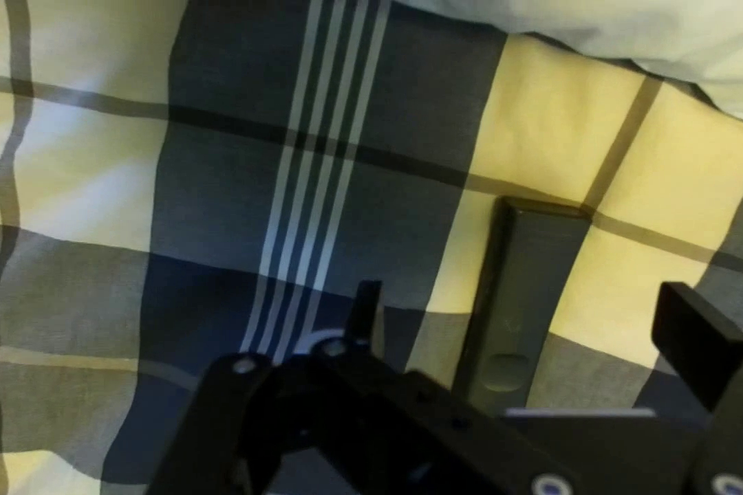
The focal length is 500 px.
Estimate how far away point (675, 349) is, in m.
0.15
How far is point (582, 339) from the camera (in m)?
0.31
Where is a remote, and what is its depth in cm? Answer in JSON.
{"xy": [528, 274], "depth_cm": 28.4}
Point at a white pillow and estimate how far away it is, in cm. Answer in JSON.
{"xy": [734, 62], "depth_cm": 21.9}
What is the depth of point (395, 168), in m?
0.27
